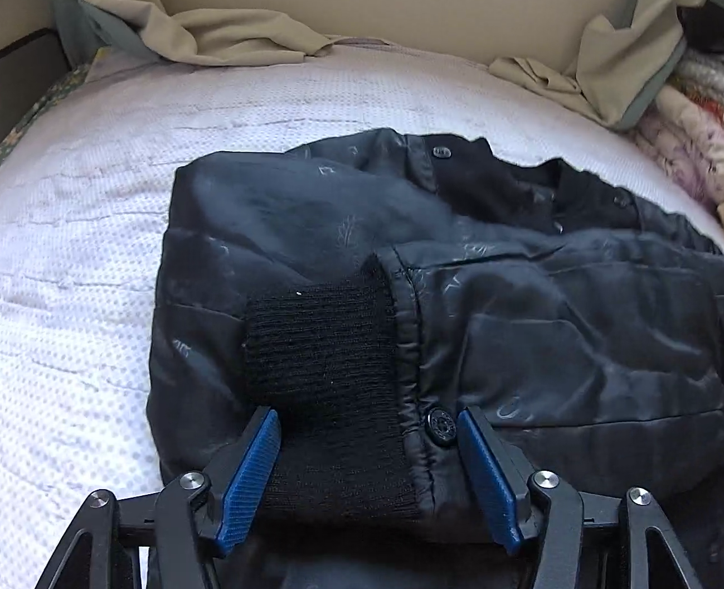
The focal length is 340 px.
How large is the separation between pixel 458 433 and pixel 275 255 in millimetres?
98

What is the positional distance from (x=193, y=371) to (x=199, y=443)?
0.026 m

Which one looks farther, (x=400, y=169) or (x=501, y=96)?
(x=501, y=96)

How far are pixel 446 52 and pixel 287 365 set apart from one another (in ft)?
2.714

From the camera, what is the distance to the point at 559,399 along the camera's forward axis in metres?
0.107

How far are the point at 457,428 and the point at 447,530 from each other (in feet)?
0.113

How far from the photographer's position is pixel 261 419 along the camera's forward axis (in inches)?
3.77

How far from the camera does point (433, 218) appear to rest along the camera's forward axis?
0.176 meters

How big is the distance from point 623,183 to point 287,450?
51.3 centimetres

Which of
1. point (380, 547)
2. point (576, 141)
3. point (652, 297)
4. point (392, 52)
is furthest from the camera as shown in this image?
point (392, 52)

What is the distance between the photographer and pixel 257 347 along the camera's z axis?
0.372 ft

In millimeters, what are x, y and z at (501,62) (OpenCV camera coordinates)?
(316, -546, 615)

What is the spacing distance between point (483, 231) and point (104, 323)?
236 mm

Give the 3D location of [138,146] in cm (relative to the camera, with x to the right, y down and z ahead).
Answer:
(-25.1, -17.4, 30.4)

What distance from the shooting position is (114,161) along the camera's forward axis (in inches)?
11.34

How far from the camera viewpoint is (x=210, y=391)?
108 millimetres

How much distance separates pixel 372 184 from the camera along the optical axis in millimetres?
180

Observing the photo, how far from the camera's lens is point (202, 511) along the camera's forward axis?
6.0 cm

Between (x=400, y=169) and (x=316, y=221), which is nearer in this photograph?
(x=316, y=221)

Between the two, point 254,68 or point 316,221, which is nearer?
point 316,221

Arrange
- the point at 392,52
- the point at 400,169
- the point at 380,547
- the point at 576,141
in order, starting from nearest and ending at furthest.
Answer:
the point at 380,547 → the point at 400,169 → the point at 576,141 → the point at 392,52

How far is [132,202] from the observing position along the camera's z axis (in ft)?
0.814

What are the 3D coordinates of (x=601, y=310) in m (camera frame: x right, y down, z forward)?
(0.111, 0.005, 0.132)
